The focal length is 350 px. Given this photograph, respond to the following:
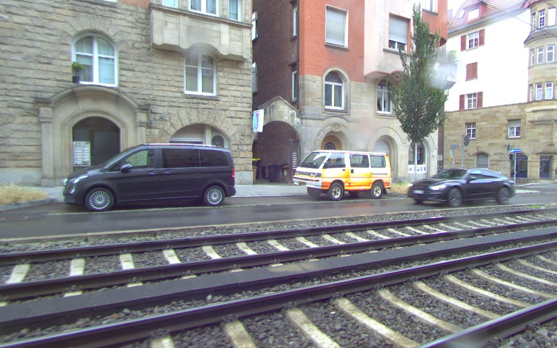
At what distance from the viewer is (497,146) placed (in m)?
34.8

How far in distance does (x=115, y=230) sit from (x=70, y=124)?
20.7 feet

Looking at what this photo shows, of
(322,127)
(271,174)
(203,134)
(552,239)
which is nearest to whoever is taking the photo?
(552,239)

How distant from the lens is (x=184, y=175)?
1072cm

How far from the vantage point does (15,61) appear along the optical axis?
495 inches

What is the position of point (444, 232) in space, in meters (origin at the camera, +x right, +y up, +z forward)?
(3.68, -1.23, 7.46)

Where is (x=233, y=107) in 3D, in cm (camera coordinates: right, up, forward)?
(-209, 303, 1632)

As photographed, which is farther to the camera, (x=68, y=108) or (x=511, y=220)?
(x=68, y=108)

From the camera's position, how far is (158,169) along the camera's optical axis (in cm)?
1036

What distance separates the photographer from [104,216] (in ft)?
32.2

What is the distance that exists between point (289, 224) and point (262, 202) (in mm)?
4063

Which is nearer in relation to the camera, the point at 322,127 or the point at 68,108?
the point at 68,108

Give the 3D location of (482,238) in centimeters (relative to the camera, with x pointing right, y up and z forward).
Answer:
(404, -123, 665)

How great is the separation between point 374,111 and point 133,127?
13280 mm

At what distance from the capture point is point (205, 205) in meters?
11.1

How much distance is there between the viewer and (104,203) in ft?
32.3

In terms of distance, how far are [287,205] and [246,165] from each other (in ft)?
18.9

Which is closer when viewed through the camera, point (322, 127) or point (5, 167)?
point (5, 167)

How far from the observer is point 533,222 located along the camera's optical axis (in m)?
9.18

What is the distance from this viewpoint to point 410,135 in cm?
1731

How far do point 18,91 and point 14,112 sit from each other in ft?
2.40

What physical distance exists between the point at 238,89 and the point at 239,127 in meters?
1.72

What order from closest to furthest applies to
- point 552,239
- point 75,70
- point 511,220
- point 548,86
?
point 552,239 < point 511,220 < point 75,70 < point 548,86
